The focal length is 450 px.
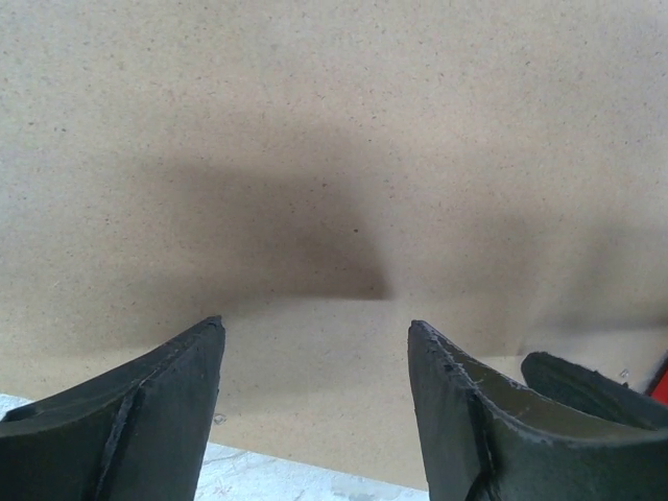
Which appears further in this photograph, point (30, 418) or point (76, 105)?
point (76, 105)

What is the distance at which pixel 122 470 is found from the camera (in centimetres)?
7.8

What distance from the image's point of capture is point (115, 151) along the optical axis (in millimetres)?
120

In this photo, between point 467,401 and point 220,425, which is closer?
point 467,401

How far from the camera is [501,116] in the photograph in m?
0.143

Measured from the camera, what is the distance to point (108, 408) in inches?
2.97

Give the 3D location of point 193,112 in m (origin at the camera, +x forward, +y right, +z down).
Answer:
(0.120, -0.037, -0.037)

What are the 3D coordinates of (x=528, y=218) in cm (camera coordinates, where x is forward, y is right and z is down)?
(16.5, 7.2, -1.2)

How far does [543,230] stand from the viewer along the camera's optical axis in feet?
0.554

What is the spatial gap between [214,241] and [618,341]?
0.196 meters

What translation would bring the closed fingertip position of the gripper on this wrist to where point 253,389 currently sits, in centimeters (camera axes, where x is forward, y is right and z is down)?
(2.2, -2.4, 2.7)

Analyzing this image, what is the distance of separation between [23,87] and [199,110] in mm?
41

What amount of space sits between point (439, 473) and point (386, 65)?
0.352 feet

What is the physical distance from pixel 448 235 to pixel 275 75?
0.080 metres

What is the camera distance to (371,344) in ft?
0.573

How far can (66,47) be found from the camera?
0.349ft

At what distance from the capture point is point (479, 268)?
0.170 metres

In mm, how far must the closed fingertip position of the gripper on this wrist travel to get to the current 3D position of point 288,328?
17

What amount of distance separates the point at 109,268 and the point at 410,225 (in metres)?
0.097

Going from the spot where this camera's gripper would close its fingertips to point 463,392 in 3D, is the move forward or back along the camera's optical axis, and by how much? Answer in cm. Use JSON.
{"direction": "back", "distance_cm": 6.3}

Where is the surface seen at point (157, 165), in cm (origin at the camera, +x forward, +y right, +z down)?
(12.4, -4.9, -2.3)

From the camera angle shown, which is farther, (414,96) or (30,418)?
(414,96)

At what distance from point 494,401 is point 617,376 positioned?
0.622 ft

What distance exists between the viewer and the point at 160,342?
0.493ft

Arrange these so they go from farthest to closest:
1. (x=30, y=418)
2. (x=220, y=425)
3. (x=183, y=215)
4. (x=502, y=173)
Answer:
(x=220, y=425)
(x=502, y=173)
(x=183, y=215)
(x=30, y=418)

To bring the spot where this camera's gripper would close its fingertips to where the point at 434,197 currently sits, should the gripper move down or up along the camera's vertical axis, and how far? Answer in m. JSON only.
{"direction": "up", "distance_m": 0.043}

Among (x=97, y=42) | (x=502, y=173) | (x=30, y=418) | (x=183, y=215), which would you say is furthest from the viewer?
(x=502, y=173)
